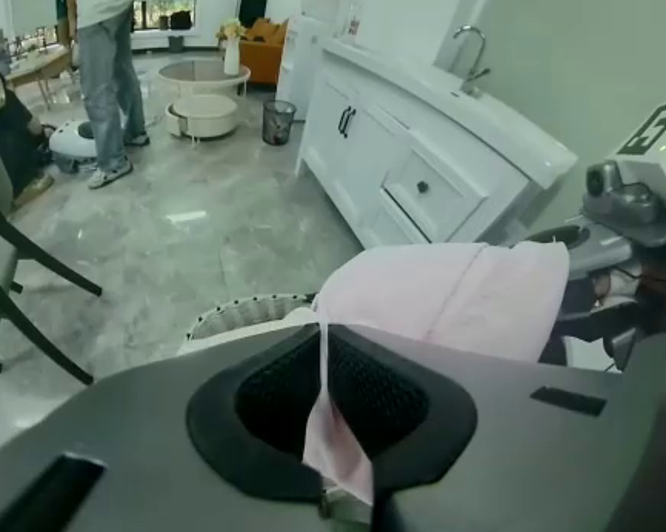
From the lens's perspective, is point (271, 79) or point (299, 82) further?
point (271, 79)

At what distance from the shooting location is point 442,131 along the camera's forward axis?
518 mm

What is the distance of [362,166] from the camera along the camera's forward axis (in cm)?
84.5

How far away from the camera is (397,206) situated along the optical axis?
0.76 metres

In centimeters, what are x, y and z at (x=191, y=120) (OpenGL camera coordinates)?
(-93.1, 91.2, -116.5)

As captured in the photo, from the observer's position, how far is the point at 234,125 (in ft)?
4.67

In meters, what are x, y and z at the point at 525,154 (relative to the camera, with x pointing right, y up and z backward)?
(0.410, 0.211, -0.374)

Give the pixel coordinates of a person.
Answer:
[109,11]

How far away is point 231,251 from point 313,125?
0.76 meters

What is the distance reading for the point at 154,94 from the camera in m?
1.58

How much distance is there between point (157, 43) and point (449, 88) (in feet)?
17.39

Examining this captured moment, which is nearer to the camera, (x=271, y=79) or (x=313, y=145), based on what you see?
(x=313, y=145)

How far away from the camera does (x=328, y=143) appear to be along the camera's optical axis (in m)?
0.99

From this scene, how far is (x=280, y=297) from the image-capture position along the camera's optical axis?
482mm

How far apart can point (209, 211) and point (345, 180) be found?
0.69m

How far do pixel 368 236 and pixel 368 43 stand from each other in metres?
1.34

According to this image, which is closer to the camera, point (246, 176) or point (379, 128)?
point (379, 128)

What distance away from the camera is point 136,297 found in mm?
752
